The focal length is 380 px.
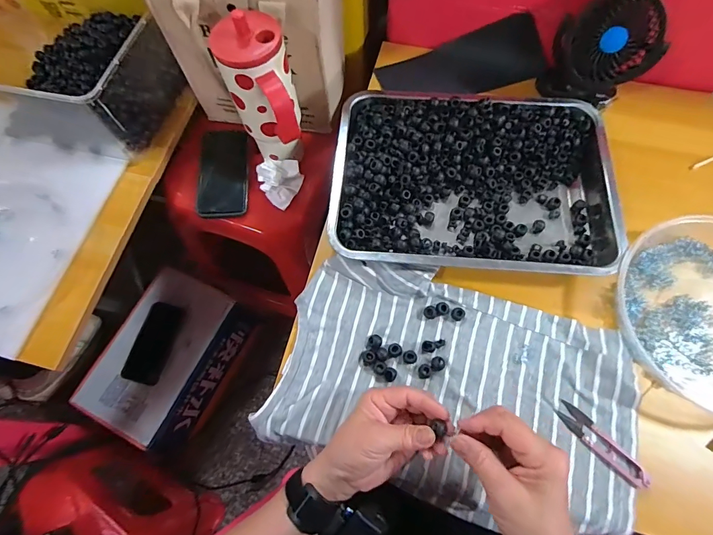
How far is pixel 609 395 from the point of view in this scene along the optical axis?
41.2 centimetres

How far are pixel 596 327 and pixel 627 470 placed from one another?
146mm

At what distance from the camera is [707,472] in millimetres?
393

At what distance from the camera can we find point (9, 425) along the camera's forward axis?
0.678m

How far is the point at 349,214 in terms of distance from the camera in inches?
18.47

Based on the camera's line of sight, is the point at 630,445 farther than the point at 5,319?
No

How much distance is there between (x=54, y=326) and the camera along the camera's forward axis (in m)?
0.515

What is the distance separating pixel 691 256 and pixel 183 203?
73.0 centimetres

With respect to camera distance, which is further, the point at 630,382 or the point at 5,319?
the point at 5,319

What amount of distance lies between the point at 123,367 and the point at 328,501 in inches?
23.98

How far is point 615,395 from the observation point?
1.347 ft

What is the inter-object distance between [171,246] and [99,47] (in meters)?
0.457

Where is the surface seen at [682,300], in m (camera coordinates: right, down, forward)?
(0.378, 0.038, 0.444)

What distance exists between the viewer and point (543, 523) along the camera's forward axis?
0.285 m

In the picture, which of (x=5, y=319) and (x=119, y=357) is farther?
(x=119, y=357)

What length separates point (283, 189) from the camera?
0.608 m

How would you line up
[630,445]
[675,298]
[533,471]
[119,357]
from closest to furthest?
1. [533,471]
2. [630,445]
3. [675,298]
4. [119,357]

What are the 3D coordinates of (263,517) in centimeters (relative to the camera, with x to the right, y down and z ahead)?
(-8.8, 23.6, 36.2)

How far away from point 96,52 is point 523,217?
69.6 centimetres

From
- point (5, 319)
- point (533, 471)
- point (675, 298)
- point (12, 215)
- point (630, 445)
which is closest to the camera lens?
point (533, 471)

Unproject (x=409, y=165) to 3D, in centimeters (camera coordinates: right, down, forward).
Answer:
(6.9, -13.2, 49.6)

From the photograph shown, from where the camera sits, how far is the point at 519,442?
309 mm

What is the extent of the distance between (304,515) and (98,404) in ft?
1.941
